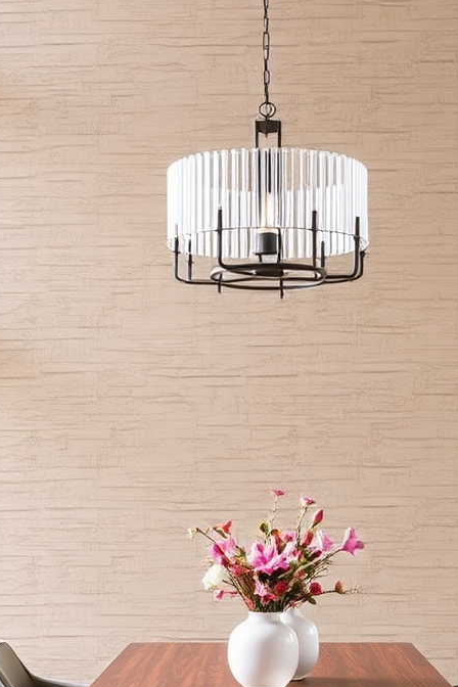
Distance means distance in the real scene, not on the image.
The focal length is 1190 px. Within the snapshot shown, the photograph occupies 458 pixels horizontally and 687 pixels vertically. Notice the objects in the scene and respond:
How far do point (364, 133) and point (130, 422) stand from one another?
1.73m

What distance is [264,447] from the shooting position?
548 cm

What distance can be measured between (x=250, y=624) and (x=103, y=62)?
3.22 metres

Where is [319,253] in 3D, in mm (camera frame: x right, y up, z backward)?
(276, 272, -3667)

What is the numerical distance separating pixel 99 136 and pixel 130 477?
5.25 ft

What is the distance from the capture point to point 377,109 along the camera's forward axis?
5648 millimetres

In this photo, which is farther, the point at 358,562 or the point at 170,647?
the point at 358,562

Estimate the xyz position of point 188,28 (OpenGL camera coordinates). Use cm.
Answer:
(-19, 146, -573)

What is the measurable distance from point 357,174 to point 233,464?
2260 millimetres

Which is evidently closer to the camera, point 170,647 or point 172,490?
point 170,647

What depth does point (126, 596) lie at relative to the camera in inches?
213

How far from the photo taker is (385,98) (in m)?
5.65

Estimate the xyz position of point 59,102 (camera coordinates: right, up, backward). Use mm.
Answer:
(-789, 1114, -5716)

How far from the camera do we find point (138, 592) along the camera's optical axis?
540cm

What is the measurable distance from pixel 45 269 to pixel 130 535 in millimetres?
1300

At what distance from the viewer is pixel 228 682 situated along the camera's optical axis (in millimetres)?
3578

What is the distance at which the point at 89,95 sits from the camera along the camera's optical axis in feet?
18.7

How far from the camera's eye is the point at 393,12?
5.70 metres

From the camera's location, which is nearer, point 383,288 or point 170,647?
point 170,647

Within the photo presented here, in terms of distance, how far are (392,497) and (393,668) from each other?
5.40 feet

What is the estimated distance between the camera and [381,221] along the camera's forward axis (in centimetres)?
557
